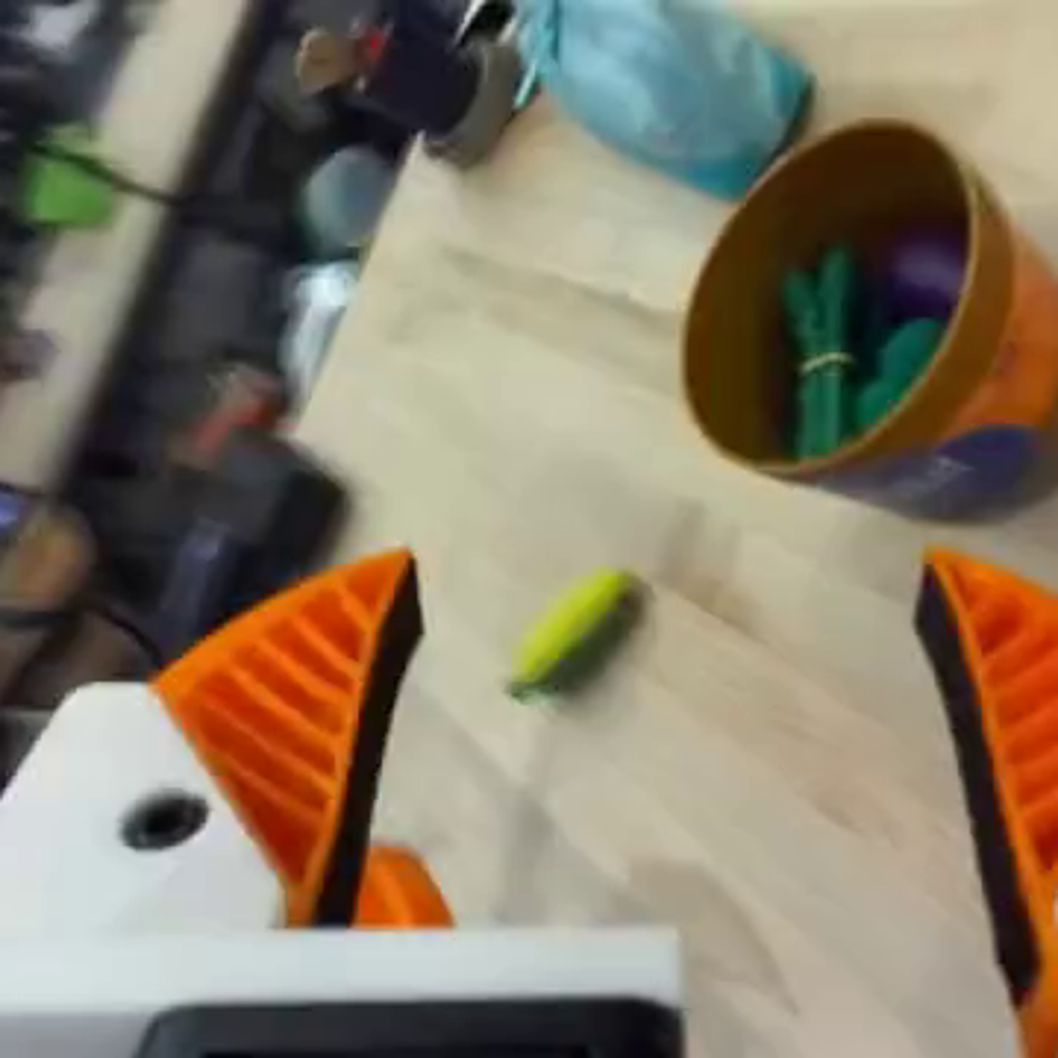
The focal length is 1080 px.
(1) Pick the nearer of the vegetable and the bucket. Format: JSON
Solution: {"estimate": "bucket"}
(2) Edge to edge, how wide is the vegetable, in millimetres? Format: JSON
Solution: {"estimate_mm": 46}
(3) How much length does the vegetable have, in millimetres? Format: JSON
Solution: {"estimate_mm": 93}
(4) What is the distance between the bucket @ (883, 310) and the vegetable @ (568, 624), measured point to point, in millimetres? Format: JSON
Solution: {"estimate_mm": 235}
